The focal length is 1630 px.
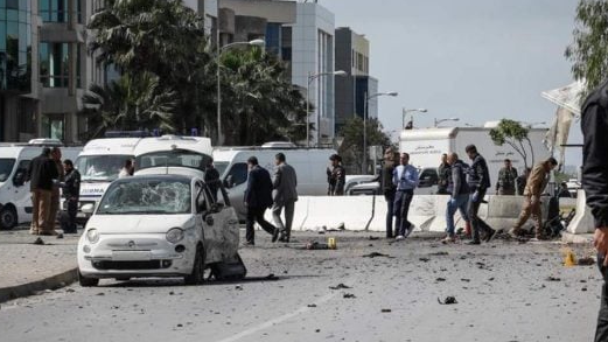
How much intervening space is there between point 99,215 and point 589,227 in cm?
1568

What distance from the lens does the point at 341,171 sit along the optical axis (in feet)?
174

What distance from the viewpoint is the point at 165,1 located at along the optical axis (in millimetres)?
74874

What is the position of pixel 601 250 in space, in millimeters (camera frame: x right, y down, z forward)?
(1461, 389, 7981)

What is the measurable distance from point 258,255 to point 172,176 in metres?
7.74

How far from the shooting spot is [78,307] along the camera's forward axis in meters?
17.9

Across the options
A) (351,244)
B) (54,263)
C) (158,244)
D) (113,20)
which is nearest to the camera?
(158,244)

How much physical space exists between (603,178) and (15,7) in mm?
67727

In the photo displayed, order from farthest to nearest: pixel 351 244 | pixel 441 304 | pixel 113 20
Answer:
pixel 113 20 > pixel 351 244 > pixel 441 304

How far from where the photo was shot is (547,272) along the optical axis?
23.3 metres

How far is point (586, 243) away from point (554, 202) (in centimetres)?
484

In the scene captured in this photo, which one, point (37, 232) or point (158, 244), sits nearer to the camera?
point (158, 244)

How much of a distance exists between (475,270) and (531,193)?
37.3 ft

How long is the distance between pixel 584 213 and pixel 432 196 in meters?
7.75

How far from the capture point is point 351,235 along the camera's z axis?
133ft

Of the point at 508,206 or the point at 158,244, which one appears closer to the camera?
the point at 158,244

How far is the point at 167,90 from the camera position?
76.2 meters

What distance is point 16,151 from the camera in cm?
4628

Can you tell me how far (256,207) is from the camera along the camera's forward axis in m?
34.1

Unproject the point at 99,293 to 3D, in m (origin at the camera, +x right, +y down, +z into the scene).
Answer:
(-2.54, 1.52, 20.27)

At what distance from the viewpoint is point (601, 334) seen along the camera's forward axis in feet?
26.3

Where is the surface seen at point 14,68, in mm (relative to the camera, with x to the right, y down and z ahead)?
(-13129, -4659, 73979)

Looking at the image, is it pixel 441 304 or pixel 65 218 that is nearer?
pixel 441 304
